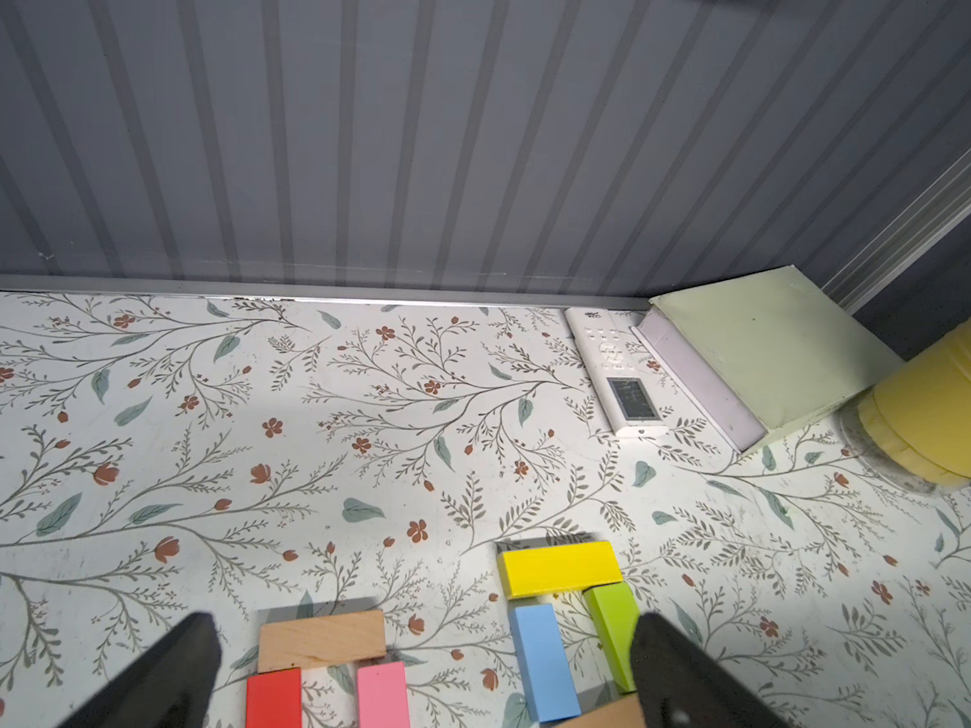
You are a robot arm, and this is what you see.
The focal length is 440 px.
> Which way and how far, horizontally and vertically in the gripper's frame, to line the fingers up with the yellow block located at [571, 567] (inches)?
4.3 in right / 6.6 in down.
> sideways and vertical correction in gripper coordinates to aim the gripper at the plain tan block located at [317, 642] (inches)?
2.5 in left / 6.4 in down.
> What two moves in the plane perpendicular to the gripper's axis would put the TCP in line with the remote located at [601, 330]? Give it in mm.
198 mm right / 78 mm down.
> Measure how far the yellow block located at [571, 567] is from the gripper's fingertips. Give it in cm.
Approximately 26.2 cm.
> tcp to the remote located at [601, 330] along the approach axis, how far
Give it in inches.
Approximately 15.5 in.
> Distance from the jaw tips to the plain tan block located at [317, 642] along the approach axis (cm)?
Approximately 10.8 cm.
